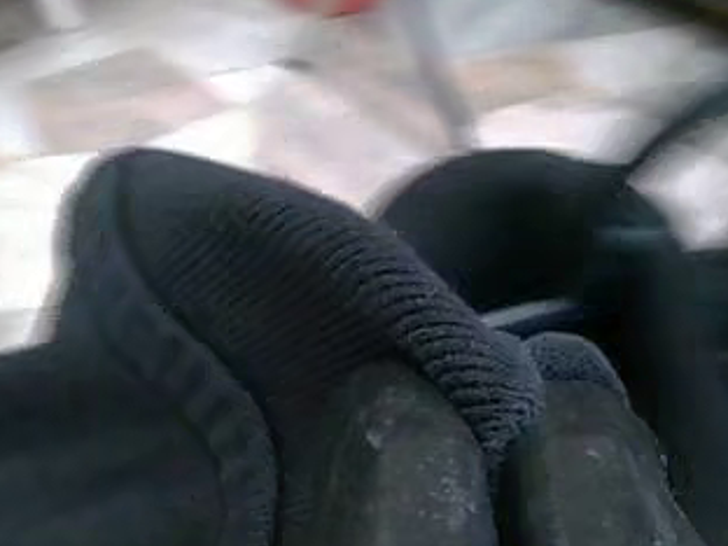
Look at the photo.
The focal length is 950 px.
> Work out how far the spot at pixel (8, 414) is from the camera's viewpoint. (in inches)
The spot at pixel (8, 414) sits about 5.2 in away.
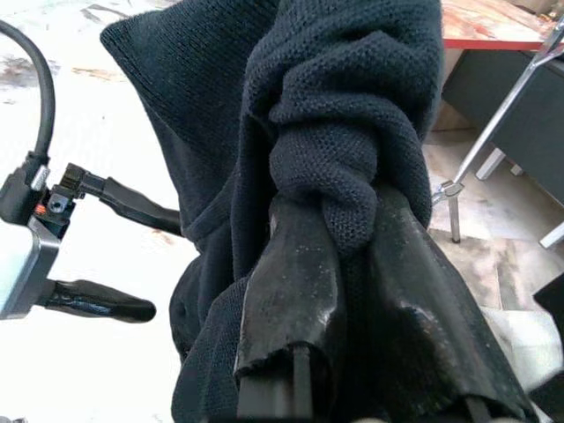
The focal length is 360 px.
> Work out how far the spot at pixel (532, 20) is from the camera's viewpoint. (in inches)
The spot at pixel (532, 20) sits about 36.4 in away.
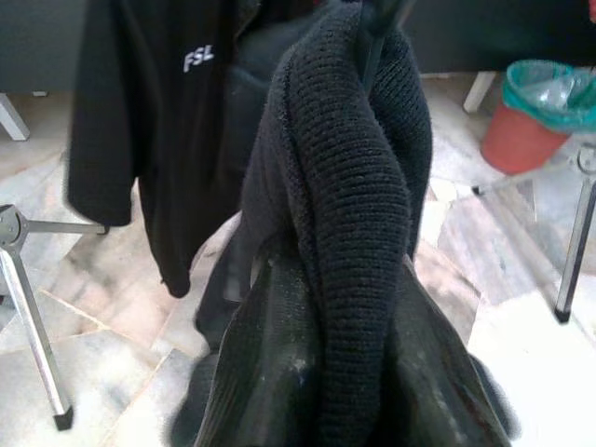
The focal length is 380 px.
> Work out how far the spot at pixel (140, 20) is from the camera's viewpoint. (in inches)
The spot at pixel (140, 20) sits about 12.8 in away.
